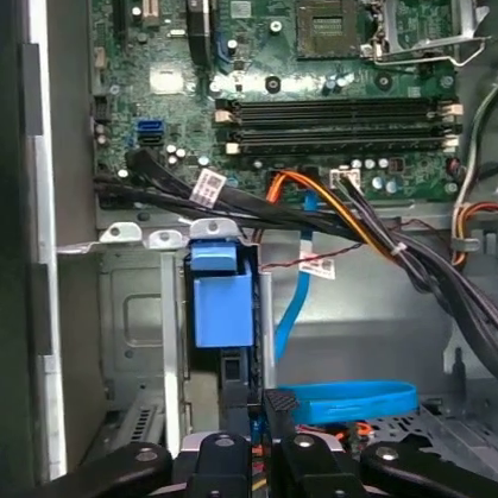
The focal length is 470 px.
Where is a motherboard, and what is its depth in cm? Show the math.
Pixel: (237, 69)
Endpoints: (94, 71), (454, 71)
Size in pixels = 454 - 94 = 360 px
True size ~ 24.3 cm
Distance from the camera = focal length * true size / size in pixels = 470 * 24.3 / 360 = 31.7 cm
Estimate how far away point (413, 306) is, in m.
0.34
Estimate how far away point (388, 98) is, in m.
0.31
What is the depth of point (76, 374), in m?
0.25
